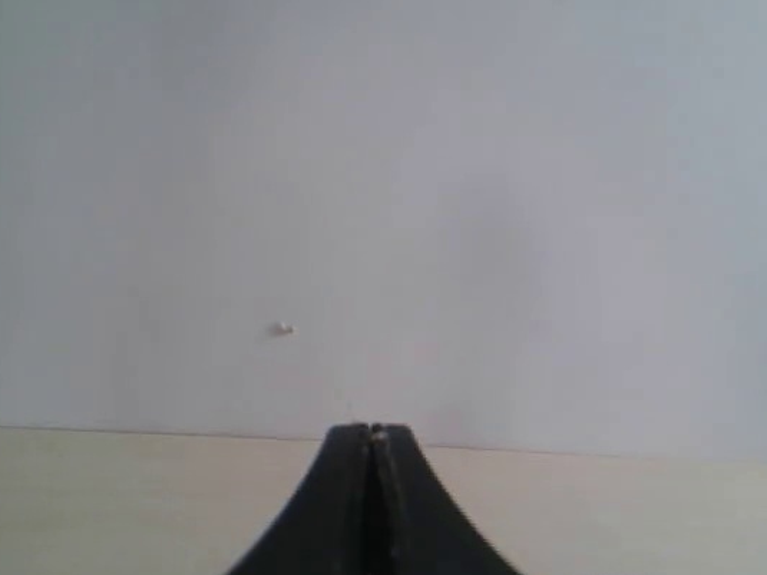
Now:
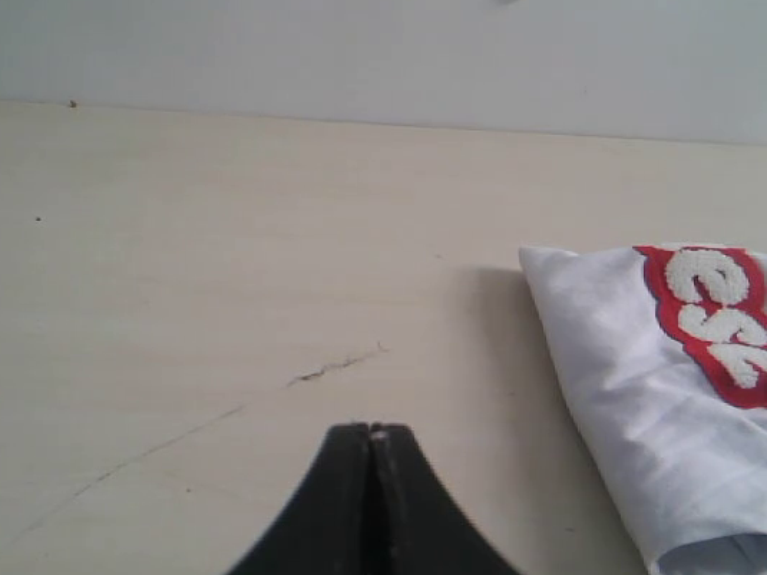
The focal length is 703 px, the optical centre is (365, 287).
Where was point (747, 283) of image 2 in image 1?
out of view
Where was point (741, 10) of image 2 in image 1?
[463, 352]
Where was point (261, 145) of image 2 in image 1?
[29, 468]
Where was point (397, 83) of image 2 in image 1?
[177, 401]
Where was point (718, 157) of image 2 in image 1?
[458, 466]
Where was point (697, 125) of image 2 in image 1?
[440, 436]
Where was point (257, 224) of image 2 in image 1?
out of view
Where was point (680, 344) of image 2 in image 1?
out of view
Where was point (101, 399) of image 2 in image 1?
out of view
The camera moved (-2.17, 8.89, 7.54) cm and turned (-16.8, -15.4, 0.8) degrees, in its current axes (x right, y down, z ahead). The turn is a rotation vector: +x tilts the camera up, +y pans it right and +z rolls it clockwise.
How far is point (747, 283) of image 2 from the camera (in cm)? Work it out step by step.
Same point in image 1: out of view, so can't triangulate
Depth by eye ≈ 41.7 cm
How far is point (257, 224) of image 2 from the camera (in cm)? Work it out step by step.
Same point in image 1: out of view, so can't triangulate
Depth by eye ≈ 50.9 cm
